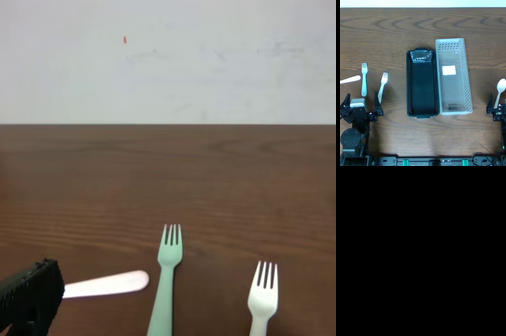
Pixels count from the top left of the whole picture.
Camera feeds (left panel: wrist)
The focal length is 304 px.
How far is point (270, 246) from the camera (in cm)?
33.0
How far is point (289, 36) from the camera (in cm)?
52.0
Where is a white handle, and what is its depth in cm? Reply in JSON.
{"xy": [108, 284], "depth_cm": 28.9}
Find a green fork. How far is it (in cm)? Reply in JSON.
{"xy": [166, 281], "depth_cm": 29.1}
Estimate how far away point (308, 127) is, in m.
0.592
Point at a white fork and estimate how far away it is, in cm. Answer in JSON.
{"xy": [262, 294], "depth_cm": 27.6}
